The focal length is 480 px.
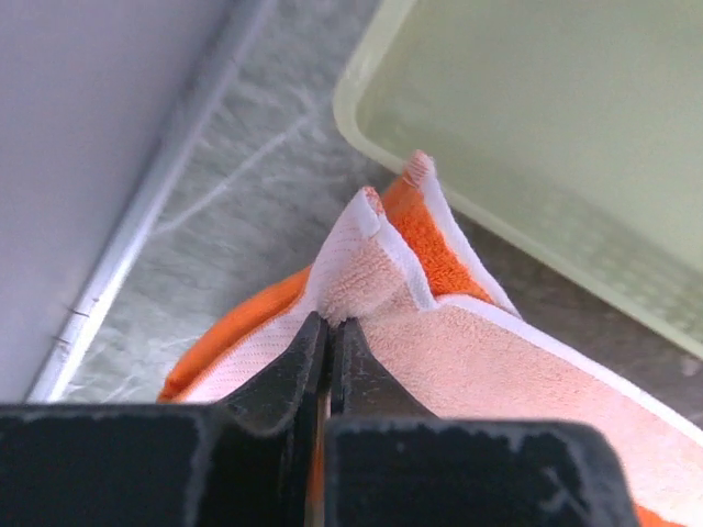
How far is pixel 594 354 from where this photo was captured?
28.5cm

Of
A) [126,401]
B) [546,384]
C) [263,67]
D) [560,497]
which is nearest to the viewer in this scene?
[560,497]

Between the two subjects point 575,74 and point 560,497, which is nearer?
point 560,497

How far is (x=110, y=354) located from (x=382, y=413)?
249mm

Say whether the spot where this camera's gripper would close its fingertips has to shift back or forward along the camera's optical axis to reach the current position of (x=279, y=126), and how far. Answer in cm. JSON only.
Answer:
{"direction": "forward", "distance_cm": 11.3}

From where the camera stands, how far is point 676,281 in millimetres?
280

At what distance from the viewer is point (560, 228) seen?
274 mm

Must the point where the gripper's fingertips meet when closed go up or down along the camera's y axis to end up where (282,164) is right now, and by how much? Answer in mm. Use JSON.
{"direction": "up", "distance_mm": 74}

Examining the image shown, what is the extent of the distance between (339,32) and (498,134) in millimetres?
104

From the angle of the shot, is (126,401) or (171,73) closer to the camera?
(171,73)

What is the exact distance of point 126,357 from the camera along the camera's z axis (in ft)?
0.906

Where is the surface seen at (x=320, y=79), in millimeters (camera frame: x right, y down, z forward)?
(-17, -100, 259)

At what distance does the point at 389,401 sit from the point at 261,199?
20.4 cm

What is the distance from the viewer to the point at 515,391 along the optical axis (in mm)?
217

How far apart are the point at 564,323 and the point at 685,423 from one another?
0.078 meters

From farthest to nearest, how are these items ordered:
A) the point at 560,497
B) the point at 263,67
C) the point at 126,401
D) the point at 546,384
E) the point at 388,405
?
the point at 126,401
the point at 263,67
the point at 546,384
the point at 388,405
the point at 560,497

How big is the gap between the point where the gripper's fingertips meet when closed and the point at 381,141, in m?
0.146

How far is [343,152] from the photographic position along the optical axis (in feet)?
0.868

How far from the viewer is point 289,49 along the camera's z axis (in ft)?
0.842

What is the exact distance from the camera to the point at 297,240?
27.0cm

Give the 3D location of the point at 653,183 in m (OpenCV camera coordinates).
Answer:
(0.175, -0.046, 0.272)

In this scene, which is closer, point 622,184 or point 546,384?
point 546,384

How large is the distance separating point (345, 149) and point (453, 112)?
63 millimetres

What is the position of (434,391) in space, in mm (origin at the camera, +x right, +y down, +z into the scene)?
(37, 58, 213)

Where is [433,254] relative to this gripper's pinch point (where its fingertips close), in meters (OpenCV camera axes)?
(0.035, -0.022, 0.030)

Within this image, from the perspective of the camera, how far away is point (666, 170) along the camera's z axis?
0.271 metres

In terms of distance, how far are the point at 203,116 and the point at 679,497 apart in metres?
0.341
